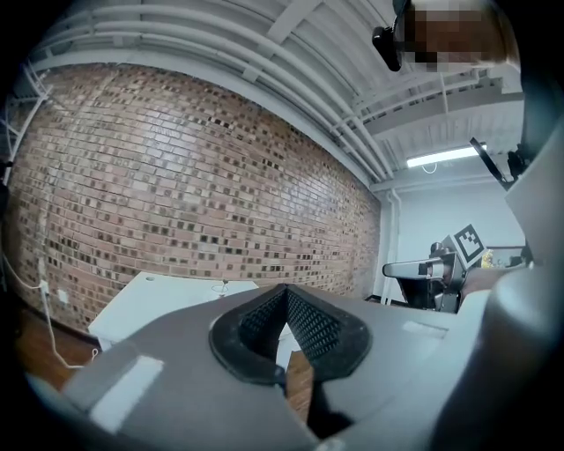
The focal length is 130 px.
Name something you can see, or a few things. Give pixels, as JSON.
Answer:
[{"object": "distant table", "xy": [150, 305]}, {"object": "cup", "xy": [222, 286]}]

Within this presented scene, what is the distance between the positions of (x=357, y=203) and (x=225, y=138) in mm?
2110

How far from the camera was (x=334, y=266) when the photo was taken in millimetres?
1654

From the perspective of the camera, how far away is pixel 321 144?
1.55 metres

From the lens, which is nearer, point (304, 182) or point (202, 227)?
point (202, 227)

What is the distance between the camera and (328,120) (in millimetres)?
1301

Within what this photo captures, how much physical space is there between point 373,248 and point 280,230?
2.44m

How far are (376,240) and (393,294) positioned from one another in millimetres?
1274

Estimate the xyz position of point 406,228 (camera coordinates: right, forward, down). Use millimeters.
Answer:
(2639, 2253, 119)

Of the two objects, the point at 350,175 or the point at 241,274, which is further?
the point at 350,175

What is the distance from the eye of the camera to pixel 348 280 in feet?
6.21

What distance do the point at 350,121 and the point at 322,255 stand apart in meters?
1.66

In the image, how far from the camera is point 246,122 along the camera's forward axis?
0.99m

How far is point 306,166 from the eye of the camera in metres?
1.39

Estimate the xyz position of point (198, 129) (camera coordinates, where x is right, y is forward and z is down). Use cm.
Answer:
(-63.5, 77.4, -69.9)

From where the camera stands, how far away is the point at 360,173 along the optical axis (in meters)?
2.23

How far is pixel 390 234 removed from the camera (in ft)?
7.95
